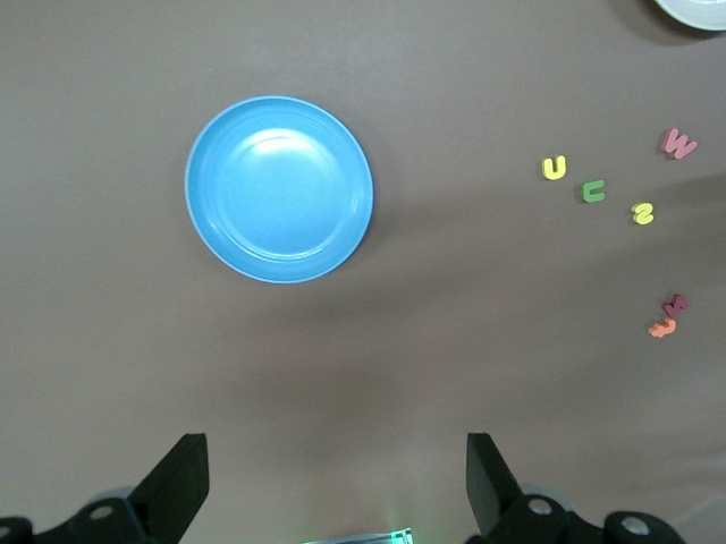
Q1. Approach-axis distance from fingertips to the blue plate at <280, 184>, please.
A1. 32.8 cm

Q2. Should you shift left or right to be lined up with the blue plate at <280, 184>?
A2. left

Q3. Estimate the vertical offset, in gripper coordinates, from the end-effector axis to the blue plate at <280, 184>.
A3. up by 13.5 cm

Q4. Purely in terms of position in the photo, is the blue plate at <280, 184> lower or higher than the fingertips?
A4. higher

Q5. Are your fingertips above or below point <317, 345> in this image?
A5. below

